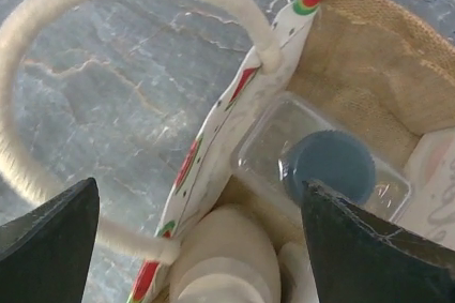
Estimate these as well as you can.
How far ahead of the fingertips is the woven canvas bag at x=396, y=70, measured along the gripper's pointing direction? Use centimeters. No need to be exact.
11 centimeters
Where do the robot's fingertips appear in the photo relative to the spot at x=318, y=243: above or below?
above
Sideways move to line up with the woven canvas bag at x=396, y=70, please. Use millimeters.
right 119 millimeters
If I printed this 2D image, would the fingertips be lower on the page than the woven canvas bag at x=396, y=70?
yes
